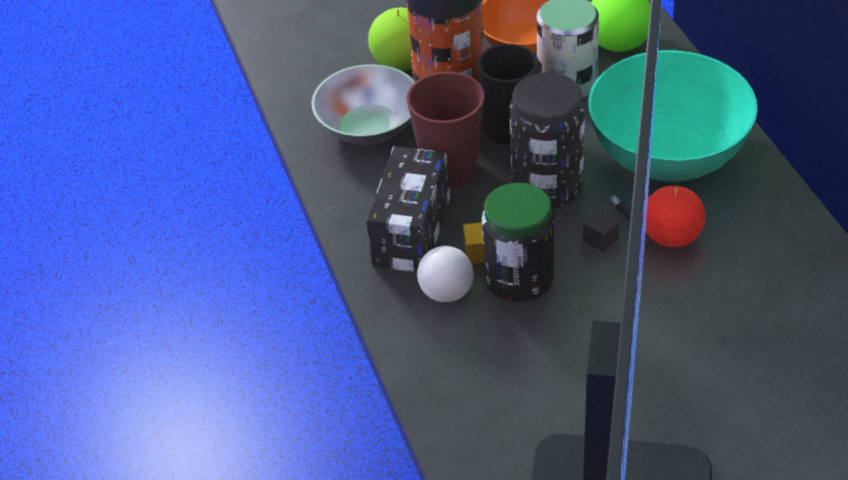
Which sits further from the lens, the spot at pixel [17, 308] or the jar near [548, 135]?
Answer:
the spot at pixel [17, 308]
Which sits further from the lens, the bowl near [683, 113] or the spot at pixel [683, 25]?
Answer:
the spot at pixel [683, 25]
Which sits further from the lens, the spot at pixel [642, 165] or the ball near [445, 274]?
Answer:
the ball near [445, 274]
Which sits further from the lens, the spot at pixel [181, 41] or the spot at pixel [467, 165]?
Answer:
the spot at pixel [181, 41]
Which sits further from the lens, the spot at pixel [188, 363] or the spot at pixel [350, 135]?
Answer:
the spot at pixel [188, 363]
